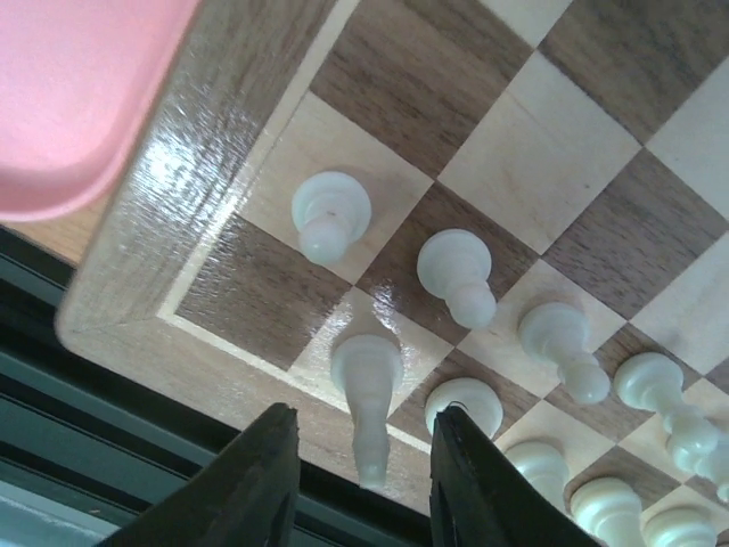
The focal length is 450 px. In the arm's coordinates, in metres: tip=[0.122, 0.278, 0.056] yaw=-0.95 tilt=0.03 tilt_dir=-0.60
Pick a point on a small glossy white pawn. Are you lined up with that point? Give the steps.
Small glossy white pawn: at (555, 329)
Where the gripper would land: (370, 430)
Gap right in the picture ~ 0.042 m
Gap up in the picture ~ 0.017 m
Picture right, in the arm's axes = (cos(yaw), sin(yaw)) = (cos(-0.95), sin(-0.95)) = (0.582, -0.813)
Picture up, in the arm's axes = (-sin(yaw), cos(yaw)) = (0.813, 0.582)
Move = gap right * picture right + gap up * picture up = 0.042 * (0.582, -0.813) + 0.017 * (0.813, 0.582) = (0.038, -0.024) m
Goal = tip + move = (0.122, 0.278) + (0.038, -0.024) = (0.160, 0.254) m
Distance to move = sqrt(0.038**2 + (-0.024)**2) = 0.045 m
Lined up (within 0.02 m)? 0.045 >= 0.02, so no
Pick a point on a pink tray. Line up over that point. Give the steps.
Pink tray: at (84, 63)
Where the gripper would land: (370, 430)
Gap right in the picture ~ -0.064 m
Gap up in the picture ~ 0.072 m
Picture right, in the arm's axes = (cos(yaw), sin(yaw)) = (cos(-0.95), sin(-0.95)) = (0.582, -0.813)
Picture up, in the arm's axes = (-sin(yaw), cos(yaw)) = (0.813, 0.582)
Move = gap right * picture right + gap up * picture up = -0.064 * (0.582, -0.813) + 0.072 * (0.813, 0.582) = (0.021, 0.094) m
Goal = tip + move = (0.122, 0.278) + (0.021, 0.094) = (0.143, 0.372) m
Distance to move = sqrt(0.021**2 + 0.094**2) = 0.096 m
Lined up before the move (within 0.02 m)? 0.096 >= 0.02, so no
